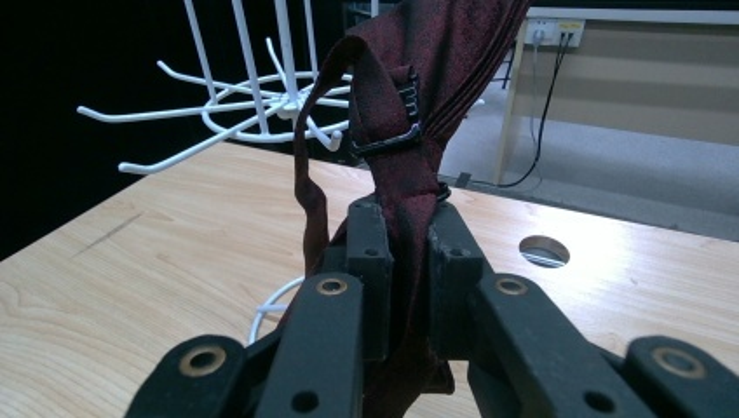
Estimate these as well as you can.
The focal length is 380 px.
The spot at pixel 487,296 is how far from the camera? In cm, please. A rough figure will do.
7 cm or so.

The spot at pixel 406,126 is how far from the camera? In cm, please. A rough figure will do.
9 cm or so.

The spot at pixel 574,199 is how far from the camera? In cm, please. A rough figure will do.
152 cm or so.

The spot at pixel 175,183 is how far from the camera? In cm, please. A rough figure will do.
54 cm or so.

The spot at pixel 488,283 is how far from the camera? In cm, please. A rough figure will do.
7 cm or so.

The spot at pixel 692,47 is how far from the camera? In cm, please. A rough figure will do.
111 cm or so.

